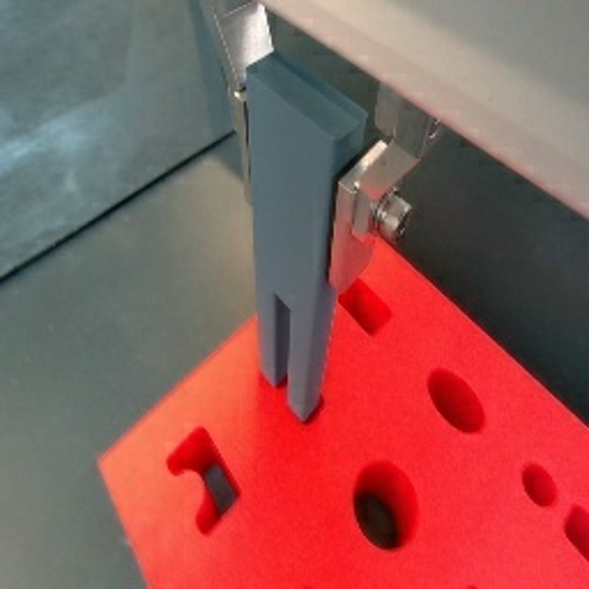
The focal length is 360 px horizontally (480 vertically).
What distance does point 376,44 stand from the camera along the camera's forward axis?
0.076 meters

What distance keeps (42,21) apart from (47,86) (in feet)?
0.155

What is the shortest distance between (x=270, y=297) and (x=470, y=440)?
0.138 meters

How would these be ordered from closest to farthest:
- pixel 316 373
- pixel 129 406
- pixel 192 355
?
pixel 316 373 < pixel 129 406 < pixel 192 355

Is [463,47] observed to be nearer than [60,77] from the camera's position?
Yes

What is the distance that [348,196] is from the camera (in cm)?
10.7

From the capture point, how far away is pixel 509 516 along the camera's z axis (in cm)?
19.2

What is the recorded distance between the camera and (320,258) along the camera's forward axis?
0.436ft

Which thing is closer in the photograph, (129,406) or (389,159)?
(389,159)

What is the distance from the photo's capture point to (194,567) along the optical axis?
7.20 inches

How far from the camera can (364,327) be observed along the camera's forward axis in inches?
11.36

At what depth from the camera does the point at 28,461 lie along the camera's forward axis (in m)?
0.259

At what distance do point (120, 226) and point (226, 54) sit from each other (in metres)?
0.292

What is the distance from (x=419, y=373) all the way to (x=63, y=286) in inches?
12.45

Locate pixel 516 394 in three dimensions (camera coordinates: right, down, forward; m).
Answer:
(0.144, 0.047, 0.224)

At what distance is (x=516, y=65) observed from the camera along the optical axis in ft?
0.199

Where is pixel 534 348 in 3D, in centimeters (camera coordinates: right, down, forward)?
(17.9, 2.9, 25.7)

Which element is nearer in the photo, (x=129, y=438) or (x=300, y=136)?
(x=300, y=136)

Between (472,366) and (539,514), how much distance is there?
0.069 meters

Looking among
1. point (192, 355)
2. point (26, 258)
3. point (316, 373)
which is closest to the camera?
point (316, 373)

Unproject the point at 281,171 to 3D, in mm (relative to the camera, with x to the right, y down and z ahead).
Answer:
(-2, -32, 126)

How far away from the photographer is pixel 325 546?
0.187 metres

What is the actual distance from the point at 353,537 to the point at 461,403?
0.336ft
